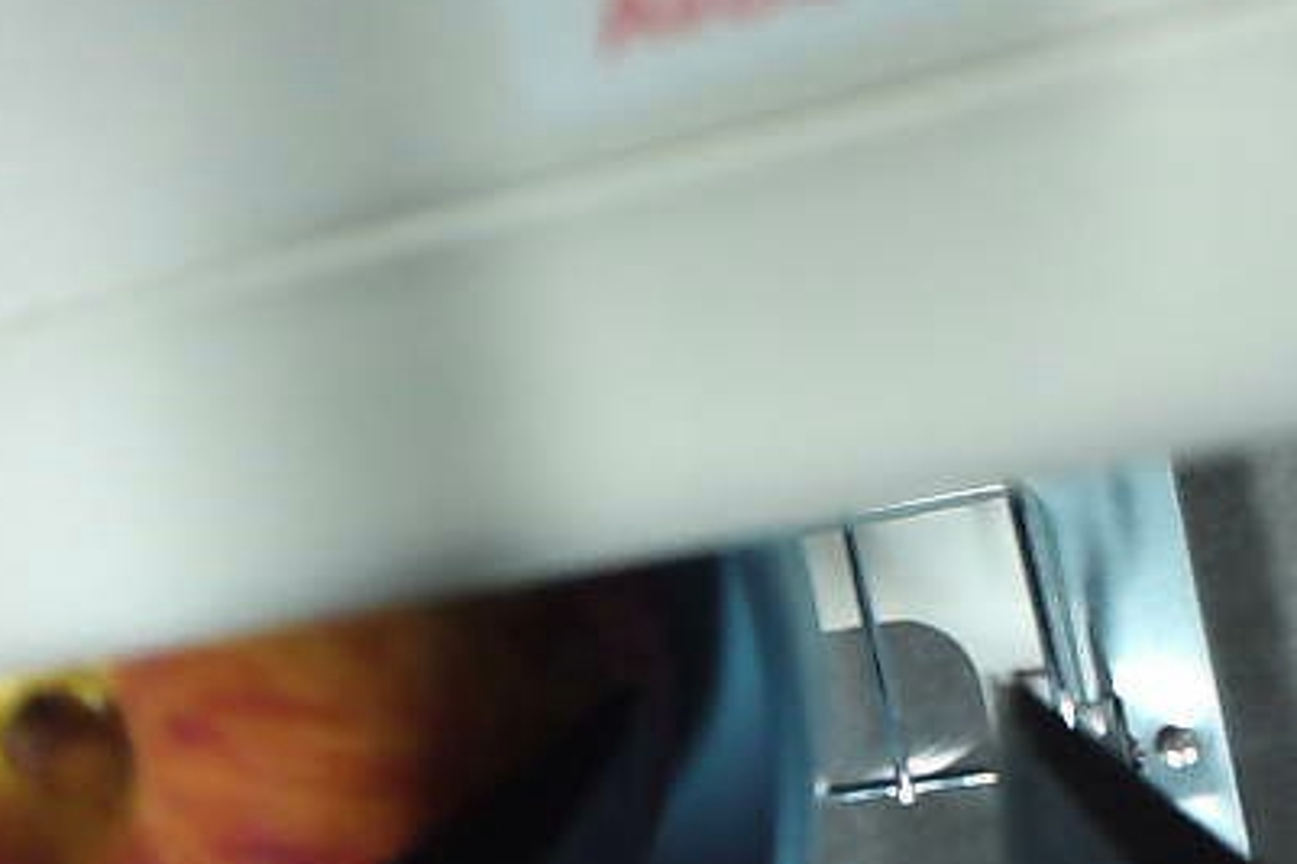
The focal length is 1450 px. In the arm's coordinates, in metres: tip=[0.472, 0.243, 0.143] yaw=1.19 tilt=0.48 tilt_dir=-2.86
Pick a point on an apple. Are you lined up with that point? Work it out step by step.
Apple: at (76, 833)
Where the gripper would land: (830, 723)
Error right in the image ≈ -0.057 m
Error up in the image ≈ -0.008 m
Image right, in the arm's axes = (cos(yaw), sin(yaw)) = (cos(1.19), sin(1.19)) = (0.372, 0.928)
Image up, in the arm's axes = (-sin(yaw), cos(yaw)) = (-0.928, 0.372)
Move = error right × image right + error up × image up = -0.057 × (0.372, 0.928) + (-0.008) × (-0.928, 0.372) = (-0.014, -0.056) m
New position = tip + move = (0.472, 0.243) + (-0.014, -0.056) = (0.458, 0.187) m
Distance to move = √((-0.014)² + (-0.056)²) = 0.058 m
Lined up (within 0.02 m)? 0.058 ≥ 0.02, so no
